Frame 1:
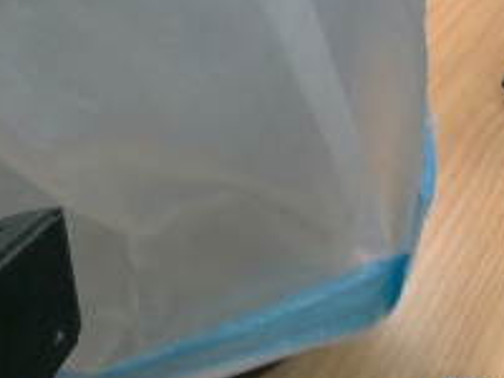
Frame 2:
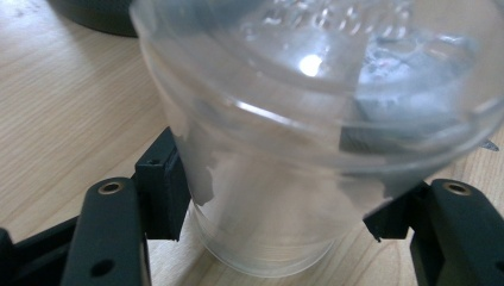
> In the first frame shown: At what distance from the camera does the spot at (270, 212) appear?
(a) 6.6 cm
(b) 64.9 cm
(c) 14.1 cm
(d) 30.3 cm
(c) 14.1 cm
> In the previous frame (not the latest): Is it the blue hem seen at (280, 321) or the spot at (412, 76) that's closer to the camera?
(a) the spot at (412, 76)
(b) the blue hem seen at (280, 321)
(a) the spot at (412, 76)
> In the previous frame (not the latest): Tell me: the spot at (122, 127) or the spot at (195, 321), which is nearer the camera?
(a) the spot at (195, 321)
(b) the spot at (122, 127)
(b) the spot at (122, 127)
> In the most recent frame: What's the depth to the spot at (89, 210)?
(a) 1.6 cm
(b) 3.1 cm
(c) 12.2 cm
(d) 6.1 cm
(d) 6.1 cm
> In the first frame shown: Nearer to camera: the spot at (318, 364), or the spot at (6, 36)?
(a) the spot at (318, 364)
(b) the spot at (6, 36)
(b) the spot at (6, 36)
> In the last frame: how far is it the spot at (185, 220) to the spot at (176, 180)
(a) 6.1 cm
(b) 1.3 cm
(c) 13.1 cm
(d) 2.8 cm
(d) 2.8 cm
